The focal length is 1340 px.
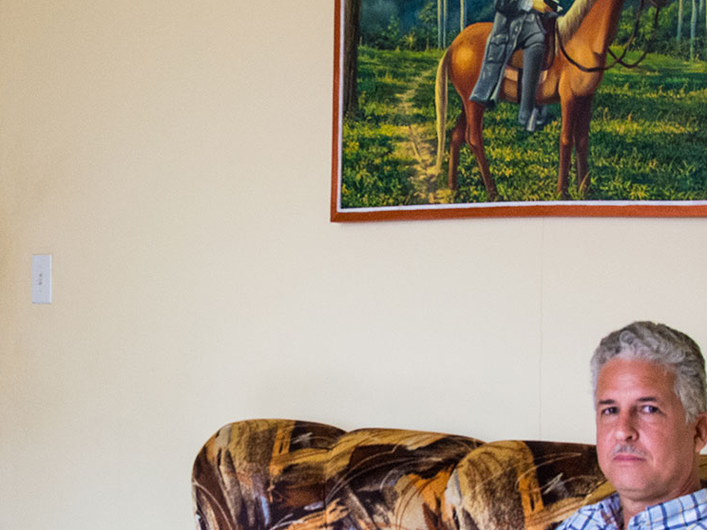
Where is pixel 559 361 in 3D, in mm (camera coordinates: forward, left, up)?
(2512, -383, -181)

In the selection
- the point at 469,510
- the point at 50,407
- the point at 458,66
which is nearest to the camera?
the point at 469,510

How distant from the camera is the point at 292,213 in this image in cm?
295

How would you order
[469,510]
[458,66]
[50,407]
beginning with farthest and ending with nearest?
[50,407]
[458,66]
[469,510]

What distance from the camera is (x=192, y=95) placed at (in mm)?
3164

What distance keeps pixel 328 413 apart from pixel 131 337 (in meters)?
0.66

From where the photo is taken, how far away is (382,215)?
9.09 feet

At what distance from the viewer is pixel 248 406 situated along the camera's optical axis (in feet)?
9.89

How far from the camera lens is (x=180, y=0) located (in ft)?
10.5

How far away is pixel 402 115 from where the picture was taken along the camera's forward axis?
108 inches

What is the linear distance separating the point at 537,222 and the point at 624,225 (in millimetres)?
183

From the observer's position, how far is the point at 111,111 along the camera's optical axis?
3.35 meters

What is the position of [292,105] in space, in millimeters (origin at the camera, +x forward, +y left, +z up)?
(2957, 136, 348)

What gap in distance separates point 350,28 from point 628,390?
3.74ft

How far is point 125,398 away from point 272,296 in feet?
1.80

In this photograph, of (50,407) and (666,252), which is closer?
(666,252)

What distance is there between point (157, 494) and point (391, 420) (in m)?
0.73

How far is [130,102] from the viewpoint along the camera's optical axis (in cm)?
331

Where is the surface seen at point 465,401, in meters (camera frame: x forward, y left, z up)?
(2.65, -0.22, -0.27)

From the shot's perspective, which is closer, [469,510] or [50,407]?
[469,510]

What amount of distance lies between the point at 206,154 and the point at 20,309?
808 mm

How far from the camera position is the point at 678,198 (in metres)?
2.36
